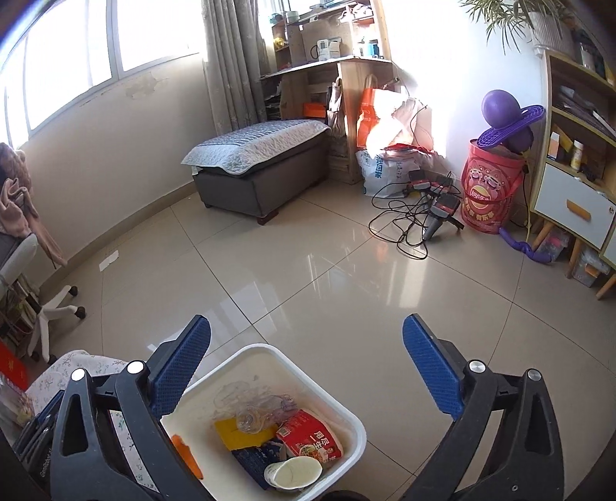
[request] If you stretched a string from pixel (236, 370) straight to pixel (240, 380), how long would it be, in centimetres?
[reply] That's roughly 2.9 cm.
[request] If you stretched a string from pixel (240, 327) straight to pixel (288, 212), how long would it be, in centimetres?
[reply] That's roughly 63.4 cm.
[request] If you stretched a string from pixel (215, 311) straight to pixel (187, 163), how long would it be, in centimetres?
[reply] That's roughly 89.5 cm.
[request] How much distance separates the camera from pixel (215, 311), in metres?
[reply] 0.720 m, roughly.
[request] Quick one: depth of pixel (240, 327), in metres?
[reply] 0.661 m.
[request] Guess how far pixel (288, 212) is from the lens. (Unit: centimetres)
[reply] Close to 113.1 cm.
